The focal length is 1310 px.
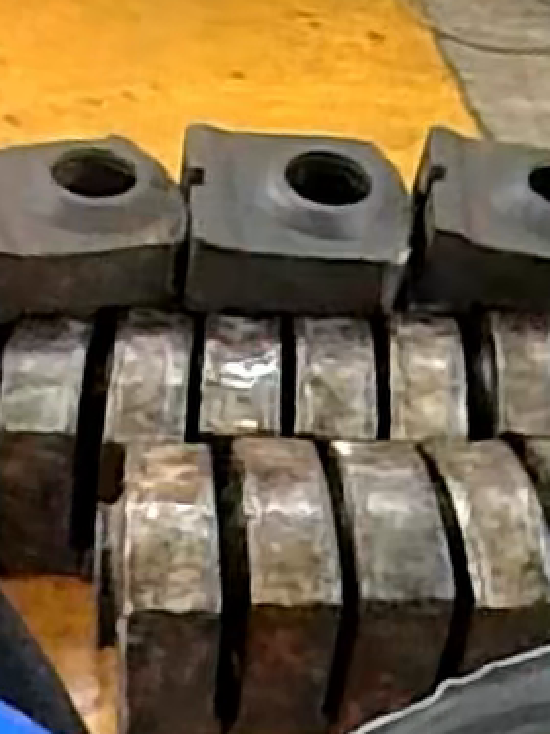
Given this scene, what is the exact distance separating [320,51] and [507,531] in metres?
1.153

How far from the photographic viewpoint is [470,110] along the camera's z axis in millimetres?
1849

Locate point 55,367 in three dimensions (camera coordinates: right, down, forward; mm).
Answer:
(-172, 0, 1028)

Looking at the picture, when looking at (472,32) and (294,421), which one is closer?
(294,421)

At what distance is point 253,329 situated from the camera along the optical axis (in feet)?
3.554

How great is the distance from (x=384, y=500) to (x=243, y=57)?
3.513 feet

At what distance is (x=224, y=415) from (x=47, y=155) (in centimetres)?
28.5

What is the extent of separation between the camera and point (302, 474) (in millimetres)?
950

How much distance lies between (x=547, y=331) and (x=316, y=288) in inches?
7.71

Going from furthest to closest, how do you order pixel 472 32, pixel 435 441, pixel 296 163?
pixel 472 32, pixel 296 163, pixel 435 441

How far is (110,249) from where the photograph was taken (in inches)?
41.29

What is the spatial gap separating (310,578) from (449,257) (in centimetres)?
35.1

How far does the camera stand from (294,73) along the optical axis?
73.72 inches

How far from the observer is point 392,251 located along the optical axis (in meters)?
1.078

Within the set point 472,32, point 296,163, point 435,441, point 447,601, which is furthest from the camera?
point 472,32

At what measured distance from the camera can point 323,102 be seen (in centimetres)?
185.0

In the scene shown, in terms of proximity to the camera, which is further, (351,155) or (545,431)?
(351,155)

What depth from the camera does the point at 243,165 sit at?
1.118m

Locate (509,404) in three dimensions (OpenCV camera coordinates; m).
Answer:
(0.183, 0.029, 1.028)

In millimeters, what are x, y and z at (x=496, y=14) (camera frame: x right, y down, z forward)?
(336, -535, 2006)

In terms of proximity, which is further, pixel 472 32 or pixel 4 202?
pixel 472 32

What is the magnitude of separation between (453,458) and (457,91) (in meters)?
1.003

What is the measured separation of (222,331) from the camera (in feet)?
3.529
